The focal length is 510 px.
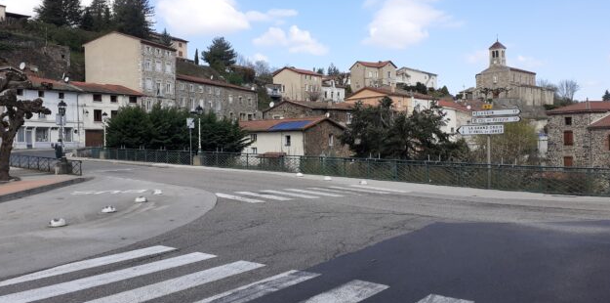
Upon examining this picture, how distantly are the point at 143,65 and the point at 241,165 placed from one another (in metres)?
48.0

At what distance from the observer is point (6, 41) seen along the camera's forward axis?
7204cm

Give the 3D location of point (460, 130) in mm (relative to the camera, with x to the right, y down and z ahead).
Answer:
(6272, -848, 20520)

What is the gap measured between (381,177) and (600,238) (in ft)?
51.3

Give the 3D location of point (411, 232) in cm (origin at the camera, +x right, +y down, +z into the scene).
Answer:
(193, 146, 922)

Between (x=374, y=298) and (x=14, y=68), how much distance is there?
19.6m

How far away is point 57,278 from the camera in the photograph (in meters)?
6.51

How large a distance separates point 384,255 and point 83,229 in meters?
6.46

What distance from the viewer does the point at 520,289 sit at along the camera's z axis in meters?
5.47

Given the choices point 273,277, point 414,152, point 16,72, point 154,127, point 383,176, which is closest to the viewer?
point 273,277

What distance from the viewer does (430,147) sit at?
3899 cm

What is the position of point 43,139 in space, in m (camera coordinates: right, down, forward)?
(-31.23, -1.46, 60.84)

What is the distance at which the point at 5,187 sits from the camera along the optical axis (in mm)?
17686

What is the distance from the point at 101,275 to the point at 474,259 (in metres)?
4.94

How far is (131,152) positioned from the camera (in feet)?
137

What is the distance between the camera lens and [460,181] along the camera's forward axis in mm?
20559

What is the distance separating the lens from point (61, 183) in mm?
19494

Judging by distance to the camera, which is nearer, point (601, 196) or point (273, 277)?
point (273, 277)

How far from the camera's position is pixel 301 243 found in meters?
8.28

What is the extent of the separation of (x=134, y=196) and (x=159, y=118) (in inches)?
1339

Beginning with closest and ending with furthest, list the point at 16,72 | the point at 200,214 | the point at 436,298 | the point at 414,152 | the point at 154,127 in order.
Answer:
the point at 436,298 → the point at 200,214 → the point at 16,72 → the point at 414,152 → the point at 154,127

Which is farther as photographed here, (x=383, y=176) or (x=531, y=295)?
(x=383, y=176)

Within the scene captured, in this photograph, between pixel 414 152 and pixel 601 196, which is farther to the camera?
pixel 414 152
